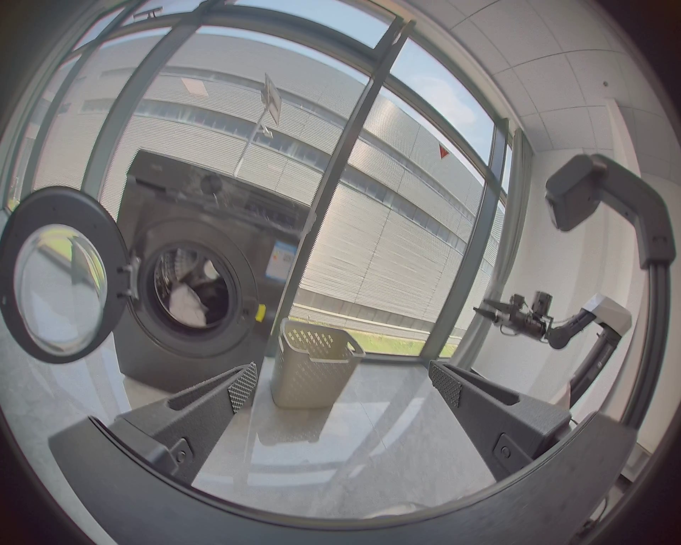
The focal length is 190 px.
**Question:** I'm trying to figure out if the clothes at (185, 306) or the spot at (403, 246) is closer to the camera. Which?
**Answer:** The clothes at (185, 306)

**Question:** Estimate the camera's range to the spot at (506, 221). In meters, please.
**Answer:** 1.41 m

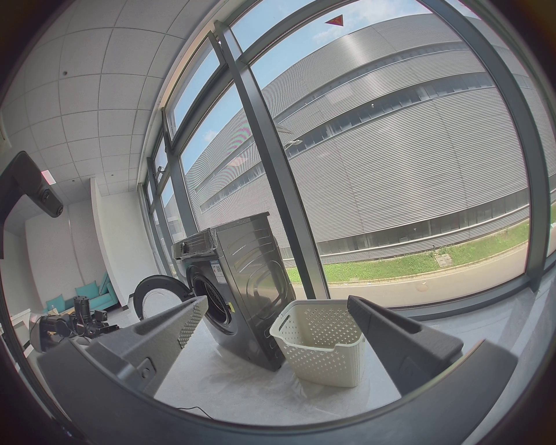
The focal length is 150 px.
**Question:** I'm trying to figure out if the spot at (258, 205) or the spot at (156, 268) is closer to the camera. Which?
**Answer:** The spot at (258, 205)

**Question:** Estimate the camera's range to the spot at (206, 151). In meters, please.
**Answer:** 1.38 m

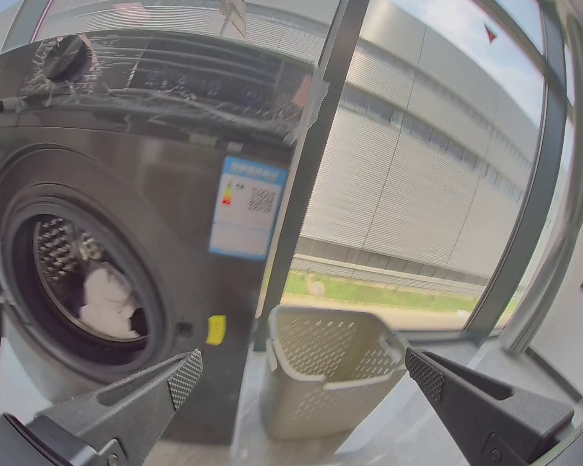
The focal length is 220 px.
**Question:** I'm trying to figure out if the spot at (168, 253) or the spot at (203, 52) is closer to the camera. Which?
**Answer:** The spot at (203, 52)

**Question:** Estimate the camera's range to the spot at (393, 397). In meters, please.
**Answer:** 0.70 m

